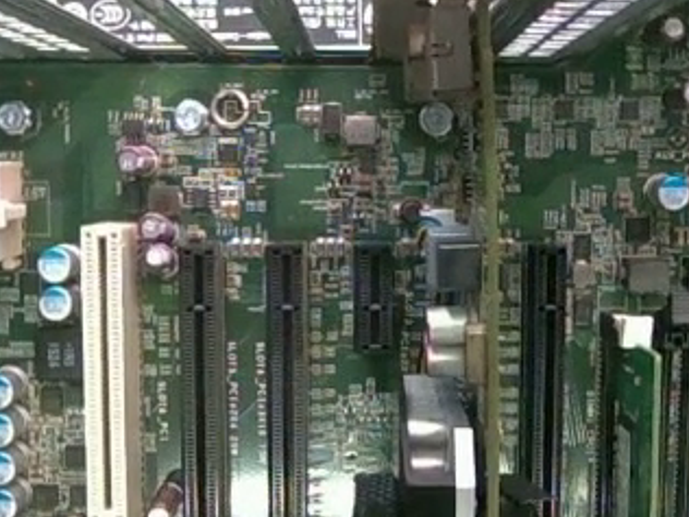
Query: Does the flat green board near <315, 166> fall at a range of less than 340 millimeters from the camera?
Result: Yes
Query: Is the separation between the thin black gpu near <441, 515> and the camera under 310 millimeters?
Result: Yes
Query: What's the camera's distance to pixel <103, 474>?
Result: 203 millimeters
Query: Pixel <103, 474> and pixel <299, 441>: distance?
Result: 46 millimeters
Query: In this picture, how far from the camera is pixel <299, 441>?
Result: 212 millimeters
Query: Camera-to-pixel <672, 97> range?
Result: 200 millimeters
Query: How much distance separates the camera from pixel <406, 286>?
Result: 208 millimeters
